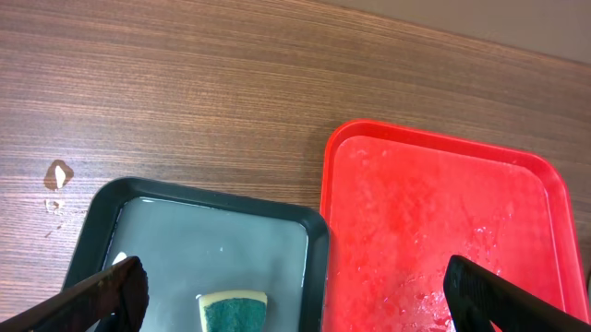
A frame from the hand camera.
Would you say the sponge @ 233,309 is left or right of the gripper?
Left.
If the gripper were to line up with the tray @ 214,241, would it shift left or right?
Left.
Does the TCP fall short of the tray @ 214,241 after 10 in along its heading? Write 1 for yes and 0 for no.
0
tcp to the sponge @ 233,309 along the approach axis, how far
87 mm.
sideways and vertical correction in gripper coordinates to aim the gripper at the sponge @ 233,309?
47 mm to the left / 128 mm down.
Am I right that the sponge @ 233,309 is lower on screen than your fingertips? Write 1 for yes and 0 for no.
1.
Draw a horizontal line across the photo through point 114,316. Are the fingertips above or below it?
Above.
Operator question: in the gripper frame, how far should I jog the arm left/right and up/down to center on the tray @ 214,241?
72 mm to the left / 106 mm down.
